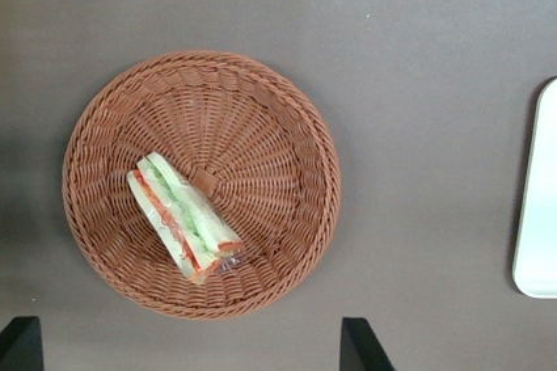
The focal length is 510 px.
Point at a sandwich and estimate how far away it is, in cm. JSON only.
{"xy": [198, 240], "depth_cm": 48.6}
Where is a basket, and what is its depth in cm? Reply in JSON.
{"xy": [239, 130], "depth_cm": 55.8}
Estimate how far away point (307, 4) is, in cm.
54.5
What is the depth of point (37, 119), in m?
0.575
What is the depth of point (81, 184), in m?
0.546
